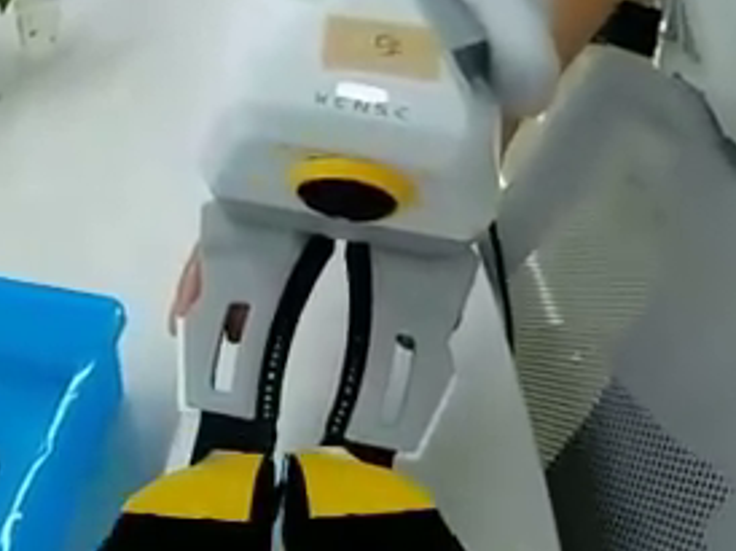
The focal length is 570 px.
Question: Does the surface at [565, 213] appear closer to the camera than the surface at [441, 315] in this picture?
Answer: No.

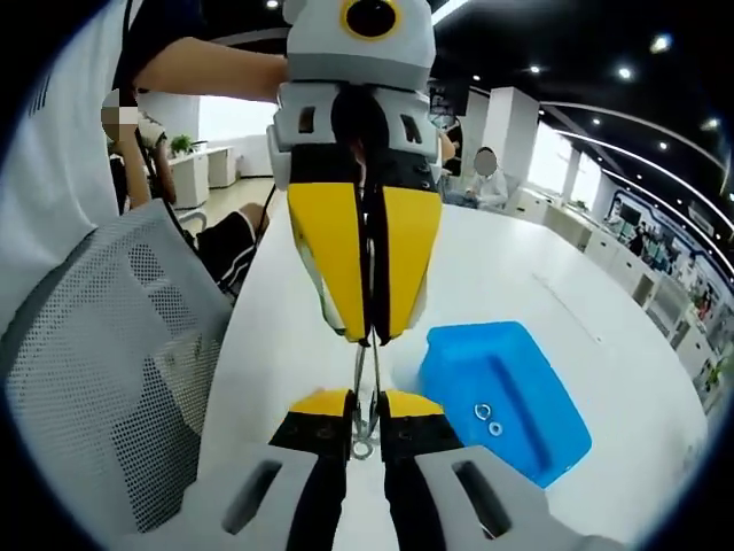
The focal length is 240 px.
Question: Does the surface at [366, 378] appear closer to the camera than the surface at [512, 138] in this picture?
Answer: Yes.

